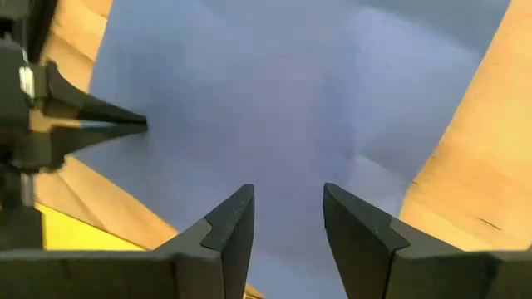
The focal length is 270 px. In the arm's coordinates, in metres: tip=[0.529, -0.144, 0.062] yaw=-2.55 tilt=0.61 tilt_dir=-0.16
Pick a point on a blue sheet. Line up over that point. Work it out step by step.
Blue sheet: at (296, 94)
Spot straight below the gripper: (332, 185)
Gap right in the image ≈ -0.024 m
Gap up in the image ≈ 0.059 m
Image right, in the arm's axes = (cos(yaw), sin(yaw)) = (cos(-2.55), sin(-2.55)) = (-0.830, -0.558)
Image up, in the arm's axes = (-sin(yaw), cos(yaw)) = (0.558, -0.830)
Move = gap right × image right + gap up × image up = -0.024 × (-0.830, -0.558) + 0.059 × (0.558, -0.830) = (0.053, -0.036) m
New position = tip + move = (0.529, -0.144) + (0.053, -0.036) = (0.582, -0.180) m
Distance to move = √(0.053² + (-0.036)²) = 0.064 m
Lined up before the move (within 0.02 m)? 0.064 ≥ 0.02, so no
